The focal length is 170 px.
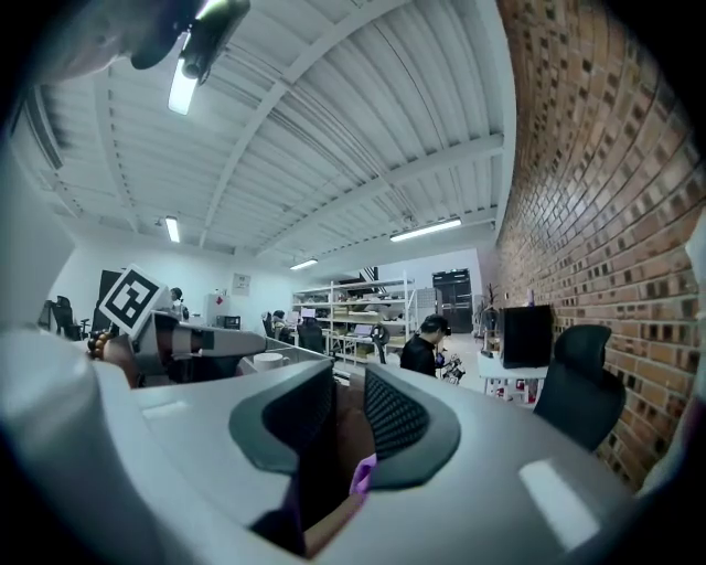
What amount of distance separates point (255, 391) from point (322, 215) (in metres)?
3.373

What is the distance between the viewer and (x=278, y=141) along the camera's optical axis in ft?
6.121

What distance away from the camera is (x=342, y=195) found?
3001 millimetres

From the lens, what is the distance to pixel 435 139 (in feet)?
6.346

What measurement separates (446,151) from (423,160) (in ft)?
1.249

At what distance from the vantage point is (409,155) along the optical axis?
2.220m

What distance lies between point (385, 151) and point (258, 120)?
5.783ft

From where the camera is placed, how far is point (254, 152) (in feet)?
6.374

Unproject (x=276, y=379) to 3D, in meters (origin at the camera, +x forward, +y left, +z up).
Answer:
(0.076, 0.040, -0.063)

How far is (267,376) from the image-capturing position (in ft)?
0.253

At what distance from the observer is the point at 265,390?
0.212 ft

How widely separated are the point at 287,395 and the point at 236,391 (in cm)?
2.5

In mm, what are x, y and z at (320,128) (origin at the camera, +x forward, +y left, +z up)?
(1781, 373, 1760)

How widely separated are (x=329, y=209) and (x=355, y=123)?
1.648 m

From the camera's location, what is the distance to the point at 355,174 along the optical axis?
2576 mm

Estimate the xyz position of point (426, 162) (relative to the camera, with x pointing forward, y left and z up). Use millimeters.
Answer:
(2169, -1178, 1551)

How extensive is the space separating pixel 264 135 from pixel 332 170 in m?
1.154

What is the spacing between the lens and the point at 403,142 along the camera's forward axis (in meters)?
2.032
